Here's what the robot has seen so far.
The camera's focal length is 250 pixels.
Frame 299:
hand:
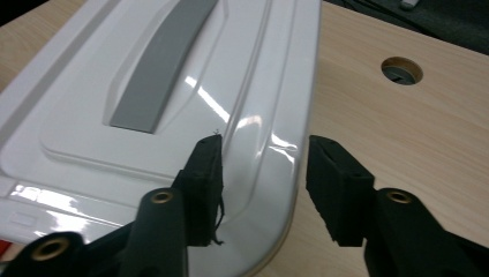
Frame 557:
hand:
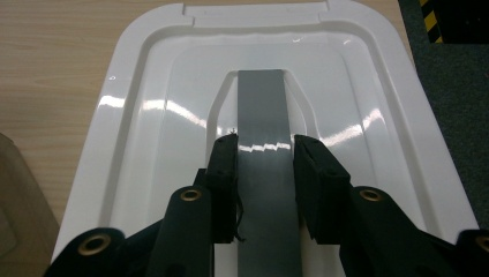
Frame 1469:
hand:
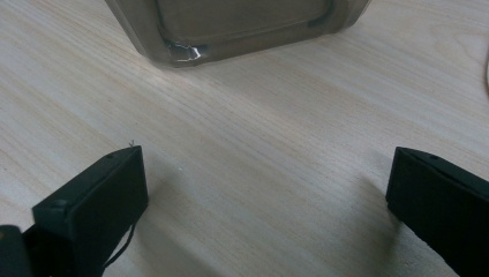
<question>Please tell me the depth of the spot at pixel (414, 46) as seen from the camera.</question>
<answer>Somewhere near 5.3 in.</answer>
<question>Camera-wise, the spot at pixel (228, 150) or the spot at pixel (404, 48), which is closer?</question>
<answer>It's the spot at pixel (228, 150).</answer>
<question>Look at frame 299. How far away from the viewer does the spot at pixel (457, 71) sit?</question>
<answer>Depth: 12.2 in.</answer>
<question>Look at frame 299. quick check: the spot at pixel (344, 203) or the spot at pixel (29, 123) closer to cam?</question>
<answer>The spot at pixel (344, 203) is in front.</answer>
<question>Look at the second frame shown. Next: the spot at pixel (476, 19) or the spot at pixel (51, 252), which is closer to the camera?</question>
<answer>The spot at pixel (51, 252) is closer to the camera.</answer>
